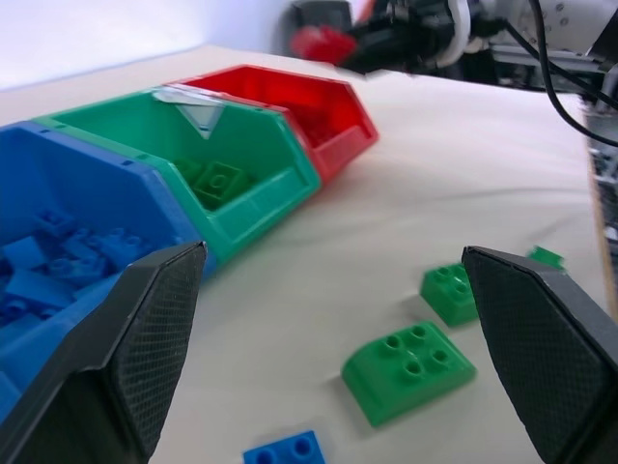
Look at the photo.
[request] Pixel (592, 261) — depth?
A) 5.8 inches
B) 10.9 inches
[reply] B
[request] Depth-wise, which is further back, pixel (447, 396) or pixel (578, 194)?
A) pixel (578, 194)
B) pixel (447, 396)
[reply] A
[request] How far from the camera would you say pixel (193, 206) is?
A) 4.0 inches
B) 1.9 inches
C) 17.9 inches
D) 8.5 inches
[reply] D
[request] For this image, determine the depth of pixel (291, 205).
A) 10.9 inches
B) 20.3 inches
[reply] A
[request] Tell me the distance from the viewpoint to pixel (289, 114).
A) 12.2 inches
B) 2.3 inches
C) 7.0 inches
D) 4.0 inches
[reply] A
